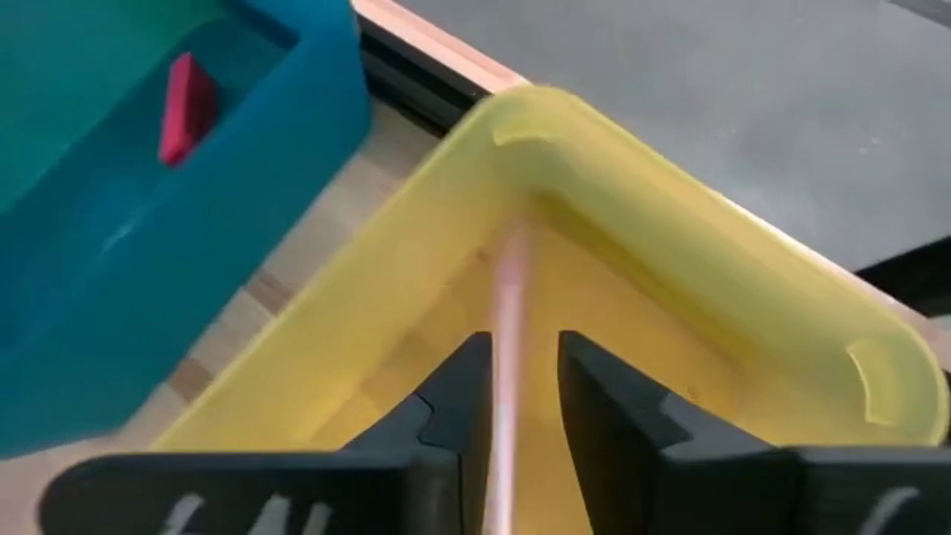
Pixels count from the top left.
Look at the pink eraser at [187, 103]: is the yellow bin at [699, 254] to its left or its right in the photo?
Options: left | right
right
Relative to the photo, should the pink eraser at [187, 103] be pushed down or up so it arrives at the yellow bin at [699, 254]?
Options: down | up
down
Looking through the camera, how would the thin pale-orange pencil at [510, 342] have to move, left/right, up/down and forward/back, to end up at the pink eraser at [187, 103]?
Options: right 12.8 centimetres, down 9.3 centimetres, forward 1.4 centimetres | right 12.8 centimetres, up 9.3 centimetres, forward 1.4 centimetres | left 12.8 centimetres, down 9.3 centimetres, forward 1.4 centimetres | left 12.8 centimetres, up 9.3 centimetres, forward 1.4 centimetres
left 12.8 centimetres, up 9.3 centimetres, forward 1.4 centimetres
